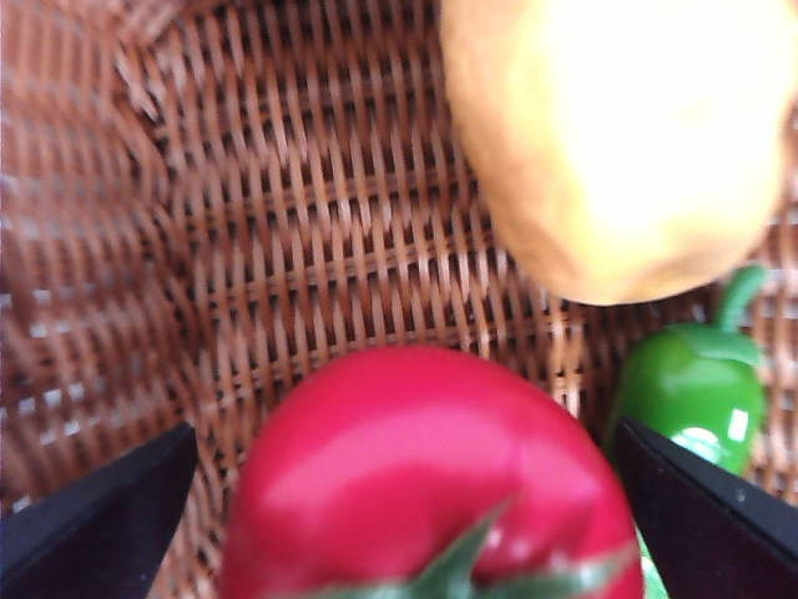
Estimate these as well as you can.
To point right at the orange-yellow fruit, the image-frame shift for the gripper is up.
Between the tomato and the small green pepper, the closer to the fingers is the tomato.
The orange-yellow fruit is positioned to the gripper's right.
